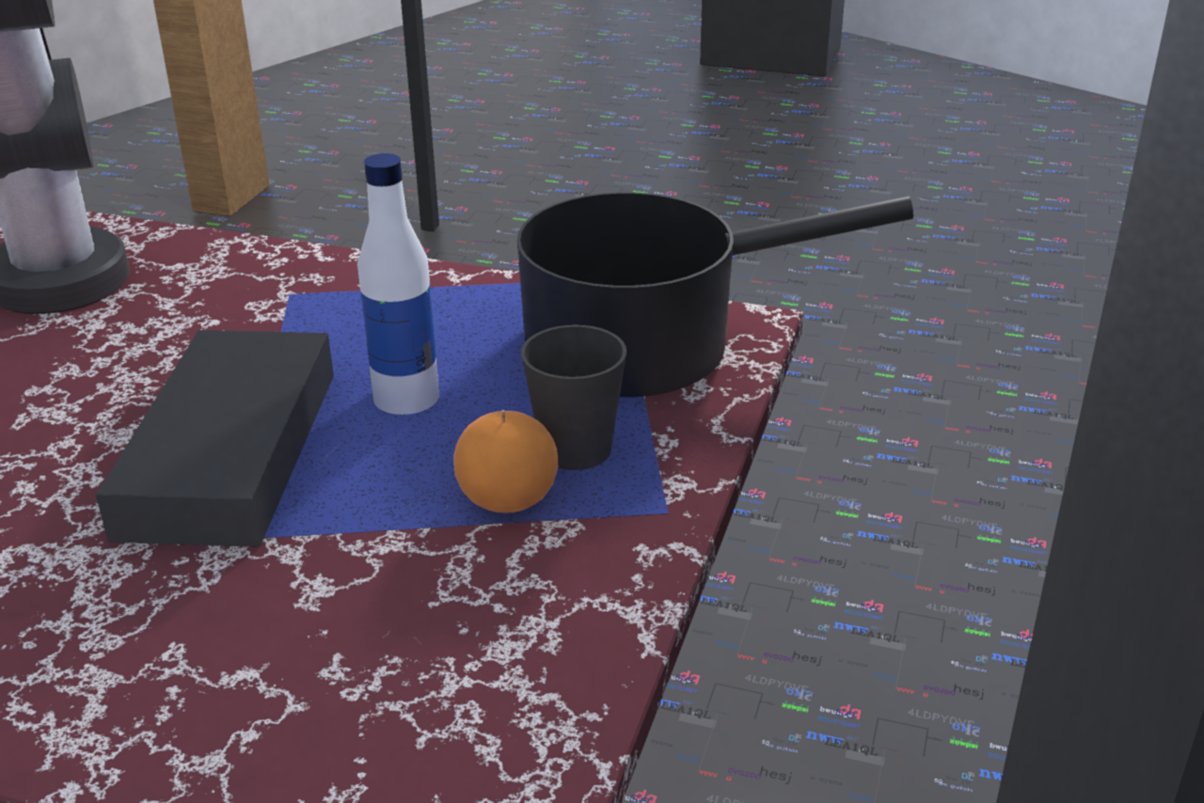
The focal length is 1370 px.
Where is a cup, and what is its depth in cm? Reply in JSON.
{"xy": [576, 400], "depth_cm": 110.3}
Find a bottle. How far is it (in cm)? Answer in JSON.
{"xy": [396, 297], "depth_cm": 116.4}
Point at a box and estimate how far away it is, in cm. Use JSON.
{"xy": [218, 441], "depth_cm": 111.0}
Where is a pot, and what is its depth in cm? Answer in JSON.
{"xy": [655, 251], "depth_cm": 137.5}
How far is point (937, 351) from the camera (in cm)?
275.0
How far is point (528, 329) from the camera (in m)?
1.280
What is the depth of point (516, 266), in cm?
307.8
